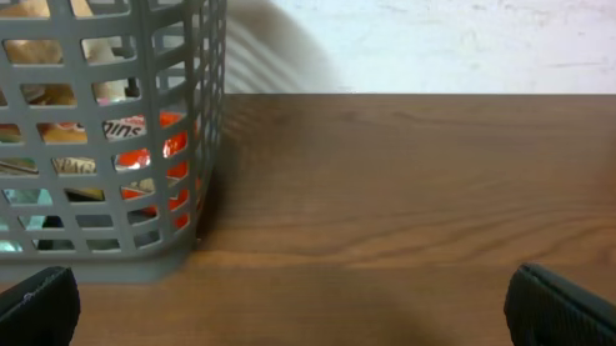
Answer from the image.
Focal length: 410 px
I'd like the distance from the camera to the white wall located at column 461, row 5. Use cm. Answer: 56.0
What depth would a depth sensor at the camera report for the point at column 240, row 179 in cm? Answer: 42.8
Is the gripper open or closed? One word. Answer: Open
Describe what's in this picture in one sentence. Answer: A grey plastic basket with a grid of holes, holding colorful packaged items, sits on a brown wooden surface against a white wall, with two dark gripper fingertips at the lower corners.
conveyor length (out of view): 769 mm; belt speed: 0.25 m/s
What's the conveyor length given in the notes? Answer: The conveyor length is given as 769 mm.
